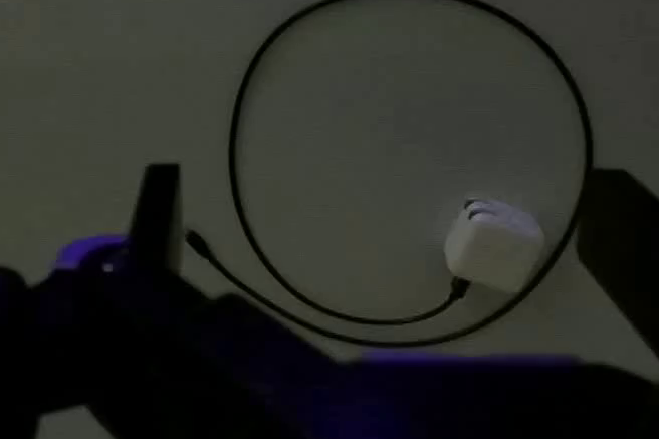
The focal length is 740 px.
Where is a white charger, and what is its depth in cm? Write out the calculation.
Pixel: (496, 236)
Edge pixels: (451, 230), (538, 260)
Span in the image = √((538 − 451)² + (260 − 230)²) = 92 px
True span ≈ 5.4 cm
Depth = focal length × true span ÷ span in the image = 740 × 5.4 ÷ 92 = 43.4 cm
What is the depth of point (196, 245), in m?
0.48
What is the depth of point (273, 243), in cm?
47.8
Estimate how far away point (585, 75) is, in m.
0.41
